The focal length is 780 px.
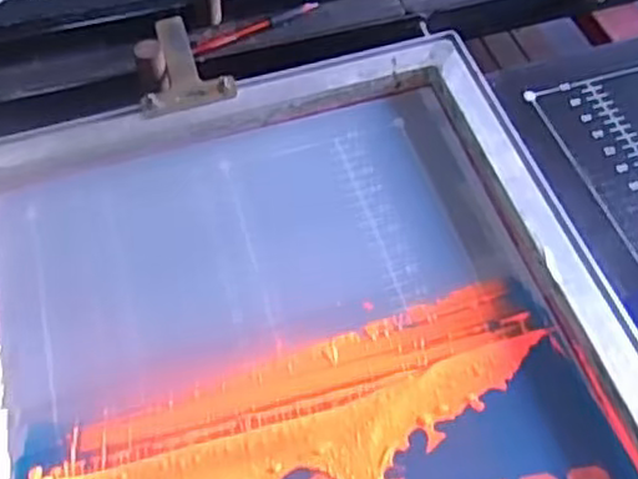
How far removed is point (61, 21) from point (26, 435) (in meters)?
0.405

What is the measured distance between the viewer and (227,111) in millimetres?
664

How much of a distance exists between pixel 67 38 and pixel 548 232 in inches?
18.70

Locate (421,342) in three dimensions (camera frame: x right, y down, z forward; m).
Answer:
(0.074, 0.073, 0.574)

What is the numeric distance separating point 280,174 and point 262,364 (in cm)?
16.2

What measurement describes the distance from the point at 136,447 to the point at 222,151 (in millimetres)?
244

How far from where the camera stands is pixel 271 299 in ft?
1.928

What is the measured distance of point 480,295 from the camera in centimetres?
59.3

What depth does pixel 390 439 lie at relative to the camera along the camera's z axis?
0.538 meters

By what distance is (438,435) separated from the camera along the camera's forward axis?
0.538m

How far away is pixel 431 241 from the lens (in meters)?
0.620

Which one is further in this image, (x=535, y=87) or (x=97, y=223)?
(x=535, y=87)

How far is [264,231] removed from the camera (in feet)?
2.018

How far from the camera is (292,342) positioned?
0.572 metres

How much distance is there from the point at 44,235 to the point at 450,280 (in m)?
0.322

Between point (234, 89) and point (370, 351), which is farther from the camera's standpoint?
point (234, 89)

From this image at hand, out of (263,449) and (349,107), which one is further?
(349,107)

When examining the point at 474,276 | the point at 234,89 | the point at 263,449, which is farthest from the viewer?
the point at 234,89

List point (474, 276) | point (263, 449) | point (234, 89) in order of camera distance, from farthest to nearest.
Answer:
point (234, 89) → point (474, 276) → point (263, 449)

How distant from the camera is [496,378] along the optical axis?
1.826 feet

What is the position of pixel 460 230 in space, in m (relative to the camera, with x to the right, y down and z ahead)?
(0.113, -0.008, 0.625)

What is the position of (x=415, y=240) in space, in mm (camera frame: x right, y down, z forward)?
(76, 0, 619)

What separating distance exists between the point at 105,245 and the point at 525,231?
32.8 cm
